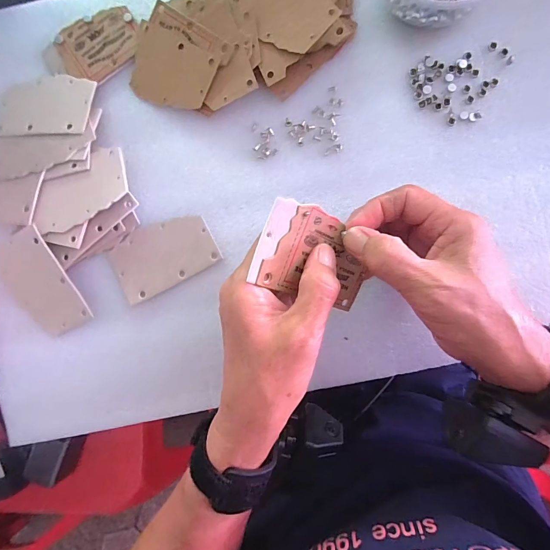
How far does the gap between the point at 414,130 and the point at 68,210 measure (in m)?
0.28

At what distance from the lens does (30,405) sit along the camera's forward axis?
0.30 m

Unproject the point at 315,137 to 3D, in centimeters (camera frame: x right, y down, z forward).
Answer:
(3.4, -11.3, 27.5)

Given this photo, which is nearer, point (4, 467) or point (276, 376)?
point (276, 376)

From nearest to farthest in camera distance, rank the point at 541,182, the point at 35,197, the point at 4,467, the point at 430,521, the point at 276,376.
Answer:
the point at 276,376 < the point at 430,521 < the point at 541,182 < the point at 35,197 < the point at 4,467

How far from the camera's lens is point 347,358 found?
276mm

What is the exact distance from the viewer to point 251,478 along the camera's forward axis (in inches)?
8.15

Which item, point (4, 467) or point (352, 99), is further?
point (4, 467)

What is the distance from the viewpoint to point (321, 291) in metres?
0.19

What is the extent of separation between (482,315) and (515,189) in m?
0.15

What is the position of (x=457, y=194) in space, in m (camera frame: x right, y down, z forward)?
(0.148, -0.065, 0.262)

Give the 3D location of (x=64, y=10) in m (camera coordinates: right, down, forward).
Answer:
(-0.185, -0.234, 0.312)

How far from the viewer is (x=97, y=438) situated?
0.95 metres

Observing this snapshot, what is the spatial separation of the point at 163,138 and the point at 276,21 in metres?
0.13

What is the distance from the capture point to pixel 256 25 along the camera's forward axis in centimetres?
26.4

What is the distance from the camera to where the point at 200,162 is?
28.8cm

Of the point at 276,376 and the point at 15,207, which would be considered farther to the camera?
the point at 15,207

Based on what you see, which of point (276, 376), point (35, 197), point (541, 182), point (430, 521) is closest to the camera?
point (276, 376)

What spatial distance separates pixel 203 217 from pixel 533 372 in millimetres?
250

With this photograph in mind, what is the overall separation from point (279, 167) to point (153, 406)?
22.5 cm

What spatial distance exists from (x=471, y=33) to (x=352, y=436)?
1.192 ft

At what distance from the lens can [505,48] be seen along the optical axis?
256 mm

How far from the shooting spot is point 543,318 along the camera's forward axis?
0.844ft
